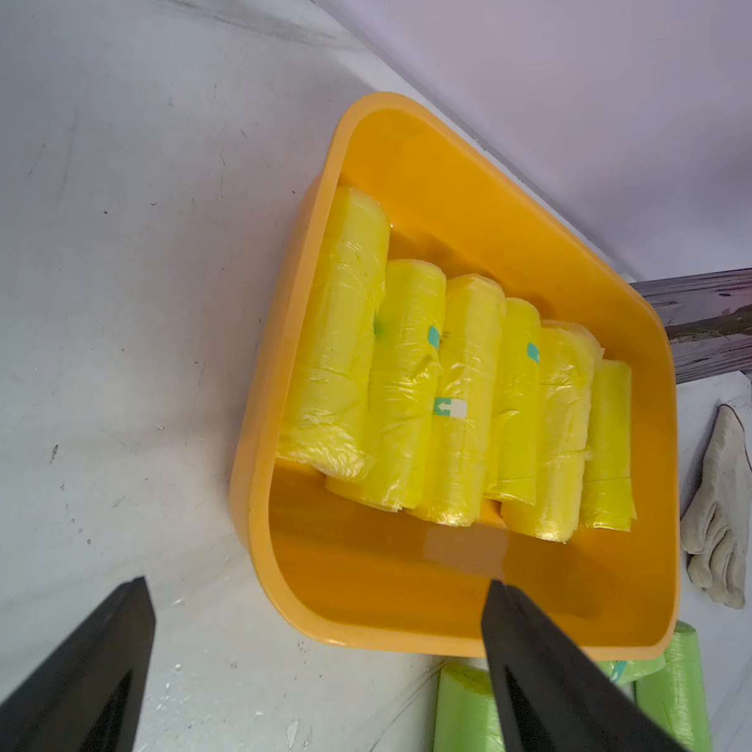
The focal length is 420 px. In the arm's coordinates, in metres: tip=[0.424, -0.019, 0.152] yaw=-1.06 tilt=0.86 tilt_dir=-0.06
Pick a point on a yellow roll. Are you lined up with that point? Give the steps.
Yellow roll: pixel (404, 374)
Going straight down, the gripper lands at: (193, 537)
Offset right in the image ≈ 0.091 m
Offset up in the image ≈ 0.076 m
Image right, in the arm's axes = (cos(yaw), sin(yaw)) = (cos(-1.06), sin(-1.06)) = (0.489, -0.872)
Image up, in the arm's axes = (-sin(yaw), cos(yaw)) = (0.872, 0.489)
Move = offset right × image right + offset up × image up = 0.091 × (0.489, -0.872) + 0.076 × (0.872, 0.489) = (0.111, -0.042) m
Target = tip + move = (0.424, -0.019) + (0.111, -0.042) = (0.535, -0.061) m
Length of the move = √(0.111² + (-0.042)²) = 0.119 m
Lined up (within 0.02 m)? 0.119 ≥ 0.02, so no
